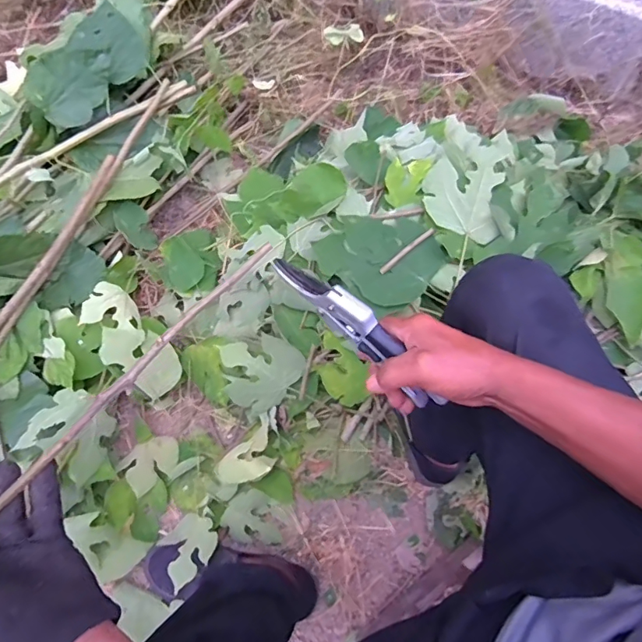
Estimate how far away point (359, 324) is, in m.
0.430
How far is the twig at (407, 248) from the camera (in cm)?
76.1
